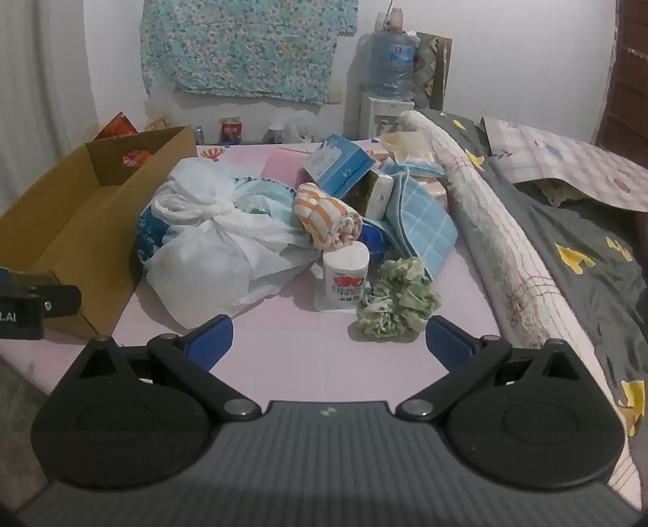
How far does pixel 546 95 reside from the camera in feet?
5.243

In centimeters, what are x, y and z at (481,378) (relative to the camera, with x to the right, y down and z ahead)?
(3.9, 3.3, 6.6)

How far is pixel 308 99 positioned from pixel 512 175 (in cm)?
154.9

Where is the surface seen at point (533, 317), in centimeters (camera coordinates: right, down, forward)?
(20.0, 6.6, 24.5)

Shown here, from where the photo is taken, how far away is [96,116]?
41.95 inches

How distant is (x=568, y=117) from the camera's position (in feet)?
5.543

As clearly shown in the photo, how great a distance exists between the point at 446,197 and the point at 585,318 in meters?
0.250

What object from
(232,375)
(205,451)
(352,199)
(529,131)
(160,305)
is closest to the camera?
(205,451)

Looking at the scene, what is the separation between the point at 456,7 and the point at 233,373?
6.782 feet

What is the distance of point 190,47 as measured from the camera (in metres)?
1.361

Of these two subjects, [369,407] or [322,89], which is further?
[322,89]

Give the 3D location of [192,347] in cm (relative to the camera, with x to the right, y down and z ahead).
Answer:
(-4.6, 3.3, 9.0)

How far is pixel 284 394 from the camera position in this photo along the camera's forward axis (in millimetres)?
240

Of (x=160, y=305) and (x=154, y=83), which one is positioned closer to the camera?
(x=160, y=305)

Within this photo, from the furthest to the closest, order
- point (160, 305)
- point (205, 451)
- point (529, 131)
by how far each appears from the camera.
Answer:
point (529, 131) → point (160, 305) → point (205, 451)

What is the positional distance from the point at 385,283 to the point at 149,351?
0.262m

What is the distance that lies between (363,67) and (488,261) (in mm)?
1662

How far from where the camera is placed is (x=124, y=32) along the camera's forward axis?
108.3 centimetres

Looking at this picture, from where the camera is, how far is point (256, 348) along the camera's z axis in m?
0.273

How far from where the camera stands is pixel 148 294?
12.35 inches

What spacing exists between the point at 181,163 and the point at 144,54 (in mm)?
1811

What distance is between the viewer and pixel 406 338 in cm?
28.5

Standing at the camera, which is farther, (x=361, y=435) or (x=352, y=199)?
(x=352, y=199)
